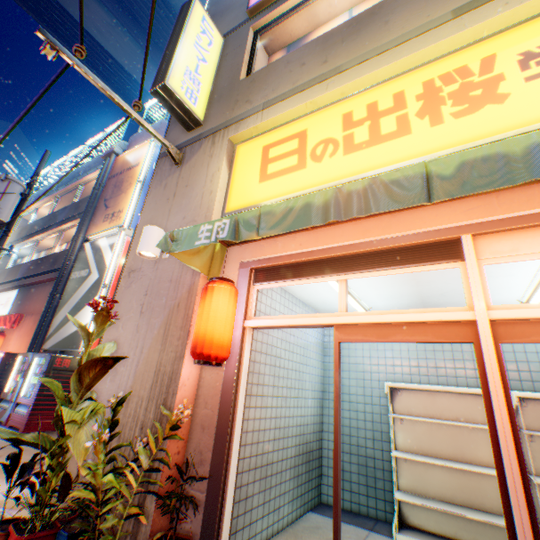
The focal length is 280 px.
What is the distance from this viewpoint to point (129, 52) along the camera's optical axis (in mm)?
21650

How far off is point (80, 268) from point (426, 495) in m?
12.6

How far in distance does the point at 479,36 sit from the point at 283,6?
13.0 ft

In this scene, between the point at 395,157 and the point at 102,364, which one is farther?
the point at 102,364

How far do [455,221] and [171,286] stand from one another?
3.39 metres

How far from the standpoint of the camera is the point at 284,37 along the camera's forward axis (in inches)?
229

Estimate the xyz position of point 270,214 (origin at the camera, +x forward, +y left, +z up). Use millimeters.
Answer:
(2381, -9, 462)

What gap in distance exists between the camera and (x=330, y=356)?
19.1 ft

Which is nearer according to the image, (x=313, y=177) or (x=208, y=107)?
(x=313, y=177)

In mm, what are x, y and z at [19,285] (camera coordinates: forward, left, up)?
(14709, 12885, -779)

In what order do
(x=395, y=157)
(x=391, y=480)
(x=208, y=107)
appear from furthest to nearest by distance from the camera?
(x=208, y=107)
(x=391, y=480)
(x=395, y=157)

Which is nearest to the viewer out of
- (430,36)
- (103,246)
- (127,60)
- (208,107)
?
(430,36)

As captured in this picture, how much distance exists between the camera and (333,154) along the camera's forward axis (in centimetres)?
345

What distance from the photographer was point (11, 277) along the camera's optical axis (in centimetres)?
1583

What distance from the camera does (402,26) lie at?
3.48m

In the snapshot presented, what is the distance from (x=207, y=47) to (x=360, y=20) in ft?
10.2

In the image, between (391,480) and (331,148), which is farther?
(391,480)

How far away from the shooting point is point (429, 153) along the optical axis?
9.18 feet

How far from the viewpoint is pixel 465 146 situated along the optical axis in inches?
104

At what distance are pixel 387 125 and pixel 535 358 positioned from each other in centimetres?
408

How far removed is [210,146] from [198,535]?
505cm

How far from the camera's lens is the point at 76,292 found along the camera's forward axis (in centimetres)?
1072

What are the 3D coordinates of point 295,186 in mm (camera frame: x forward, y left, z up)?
(3574, -327, 1052)
